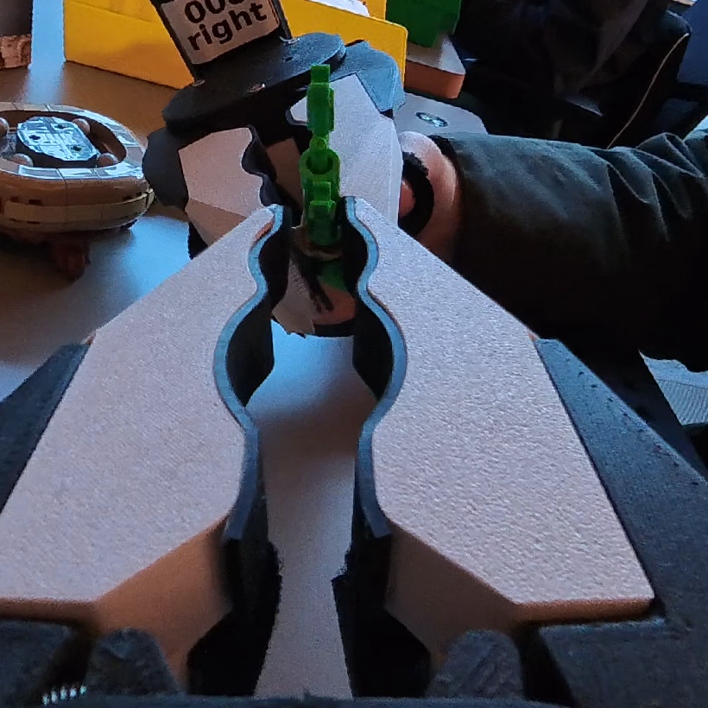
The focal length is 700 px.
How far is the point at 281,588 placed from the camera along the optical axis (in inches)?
9.37

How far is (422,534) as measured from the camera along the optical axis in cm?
7.3

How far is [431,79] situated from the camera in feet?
2.688

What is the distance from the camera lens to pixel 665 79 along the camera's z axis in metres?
1.182

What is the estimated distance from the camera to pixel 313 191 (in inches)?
5.24

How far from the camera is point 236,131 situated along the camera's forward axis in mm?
216
